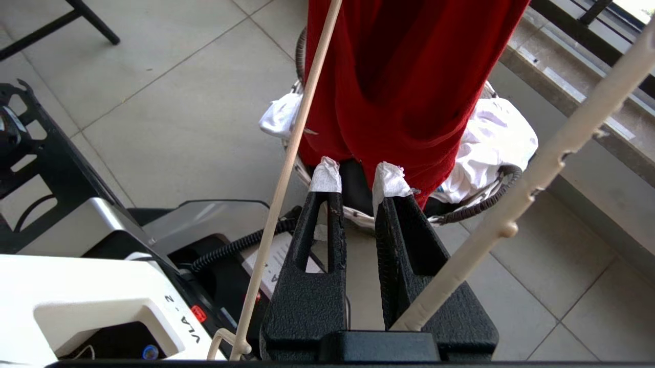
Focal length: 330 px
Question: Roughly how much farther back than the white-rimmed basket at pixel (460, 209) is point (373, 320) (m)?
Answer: Point (373, 320) is 0.283 meters farther back.

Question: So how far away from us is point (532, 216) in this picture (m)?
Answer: Somewhere near 0.846 meters.

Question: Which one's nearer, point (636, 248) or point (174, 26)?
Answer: Point (636, 248) sits closer.

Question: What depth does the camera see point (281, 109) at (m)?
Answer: Looks like 0.571 meters.

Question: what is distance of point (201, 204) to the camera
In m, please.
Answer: 0.628 meters.

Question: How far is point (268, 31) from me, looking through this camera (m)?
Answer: Estimated at 1.053 meters.

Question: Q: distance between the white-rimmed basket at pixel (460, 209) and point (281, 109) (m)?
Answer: roughly 0.335 meters

